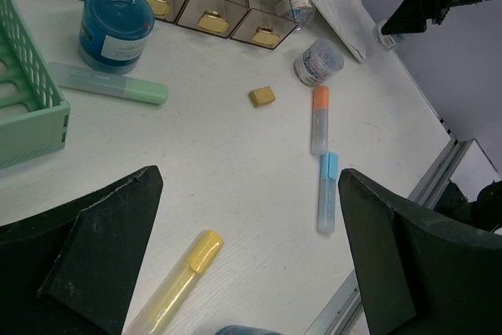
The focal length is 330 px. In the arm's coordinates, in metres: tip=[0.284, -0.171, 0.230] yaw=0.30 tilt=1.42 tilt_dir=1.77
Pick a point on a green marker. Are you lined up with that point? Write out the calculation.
Green marker: pixel (72, 77)
Going straight down, the gripper lands at: (139, 248)
Gap right in the picture ≈ -0.098 m
Gap up in the picture ≈ 0.152 m
Picture right, in the arm's axes = (cos(yaw), sin(yaw)) = (cos(0.30), sin(0.30)) = (0.955, 0.296)
Picture up, in the arm's axes = (-sin(yaw), cos(yaw)) = (-0.296, 0.955)
Move = gap right · picture right + gap up · picture up = -0.098 · (0.955, 0.296) + 0.152 · (-0.296, 0.955) = (-0.139, 0.116) m
Goal = tip + move = (0.284, -0.171) + (-0.139, 0.116) = (0.145, -0.055) m
Length of the move = √((-0.139)² + 0.116²) = 0.181 m
Lined up (within 0.02 m)? 0.181 ≥ 0.02, so no
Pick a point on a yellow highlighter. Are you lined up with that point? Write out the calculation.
Yellow highlighter: pixel (156, 314)
Going straight down, the gripper lands at: (139, 248)
Gap right in the picture ≈ 0.021 m
Gap up in the picture ≈ -0.056 m
Picture right, in the arm's axes = (cos(yaw), sin(yaw)) = (cos(0.30), sin(0.30)) = (0.955, 0.296)
Picture up, in the arm's axes = (-sin(yaw), cos(yaw)) = (-0.296, 0.955)
Move = gap right · picture right + gap up · picture up = 0.021 · (0.955, 0.296) + (-0.056) · (-0.296, 0.955) = (0.037, -0.047) m
Goal = tip + move = (0.284, -0.171) + (0.037, -0.047) = (0.321, -0.218) m
Length of the move = √(0.037² + (-0.047)²) = 0.060 m
Lined up (within 0.02 m)? 0.060 ≥ 0.02, so no
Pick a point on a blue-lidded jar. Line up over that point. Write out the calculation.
Blue-lidded jar: pixel (117, 20)
Going straight down, the gripper lands at: (139, 248)
Gap right in the picture ≈ -0.073 m
Gap up in the picture ≈ 0.188 m
Picture right, in the arm's axes = (cos(yaw), sin(yaw)) = (cos(0.30), sin(0.30)) = (0.955, 0.296)
Picture up, in the arm's axes = (-sin(yaw), cos(yaw)) = (-0.296, 0.955)
Move = gap right · picture right + gap up · picture up = -0.073 · (0.955, 0.296) + 0.188 · (-0.296, 0.955) = (-0.125, 0.158) m
Goal = tip + move = (0.284, -0.171) + (-0.125, 0.158) = (0.159, -0.013) m
Length of the move = √((-0.125)² + 0.158²) = 0.201 m
Lined up before the move (within 0.02 m)? 0.201 ≥ 0.02, so no
